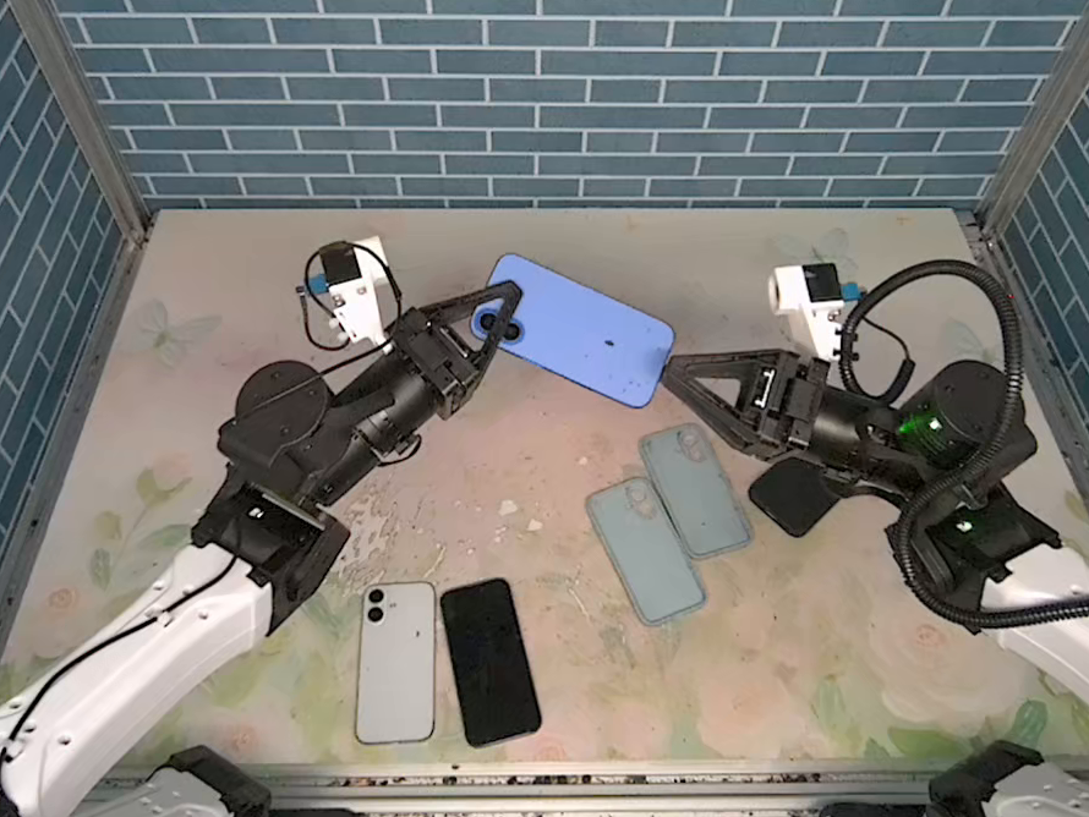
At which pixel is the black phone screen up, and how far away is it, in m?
(482, 625), 0.893 m
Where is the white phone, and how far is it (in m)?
(397, 623), 0.884 m
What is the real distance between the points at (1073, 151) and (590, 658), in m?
0.838
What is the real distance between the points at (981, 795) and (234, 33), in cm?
102.8
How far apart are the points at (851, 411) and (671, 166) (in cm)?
64.2
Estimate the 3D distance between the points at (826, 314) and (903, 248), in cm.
63.4
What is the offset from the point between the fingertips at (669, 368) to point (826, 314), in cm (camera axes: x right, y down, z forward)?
11.9, -3.9, 1.2
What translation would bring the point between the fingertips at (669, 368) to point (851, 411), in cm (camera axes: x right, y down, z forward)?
12.0, 2.7, -3.4
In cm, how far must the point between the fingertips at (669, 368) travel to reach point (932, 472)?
18.6
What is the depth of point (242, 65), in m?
1.087
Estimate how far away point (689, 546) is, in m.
0.933
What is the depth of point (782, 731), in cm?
82.2
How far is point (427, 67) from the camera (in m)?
1.091
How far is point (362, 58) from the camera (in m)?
1.077
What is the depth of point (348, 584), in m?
0.909
